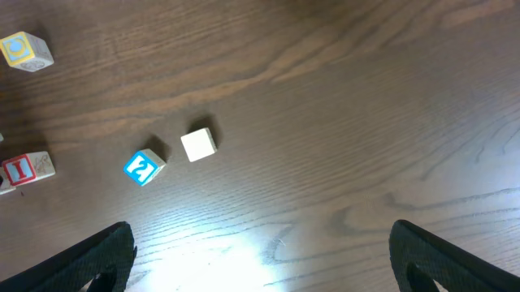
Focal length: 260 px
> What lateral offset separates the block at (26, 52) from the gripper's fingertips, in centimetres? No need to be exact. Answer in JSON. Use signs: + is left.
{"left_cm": 25}
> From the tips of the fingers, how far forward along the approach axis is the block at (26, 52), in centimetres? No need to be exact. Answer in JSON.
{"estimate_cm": 22}
